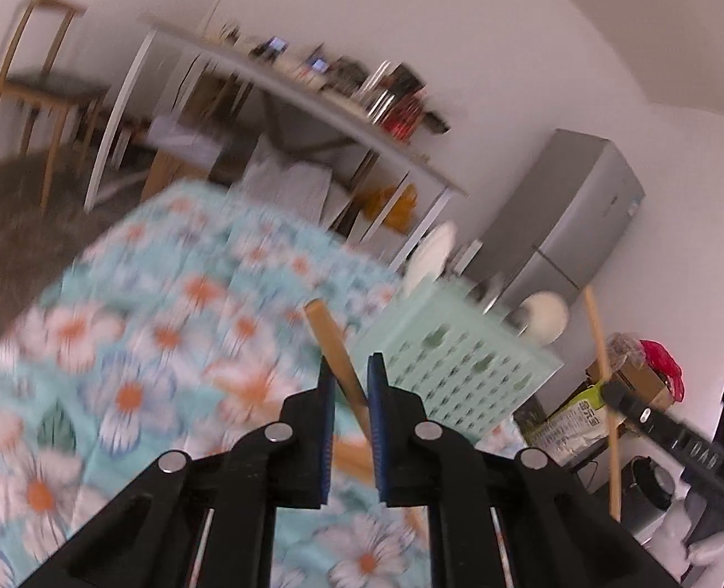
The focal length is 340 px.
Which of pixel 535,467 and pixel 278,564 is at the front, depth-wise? pixel 535,467
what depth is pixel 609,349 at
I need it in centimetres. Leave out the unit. 142.9
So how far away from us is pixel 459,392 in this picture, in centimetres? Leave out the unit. 29.6
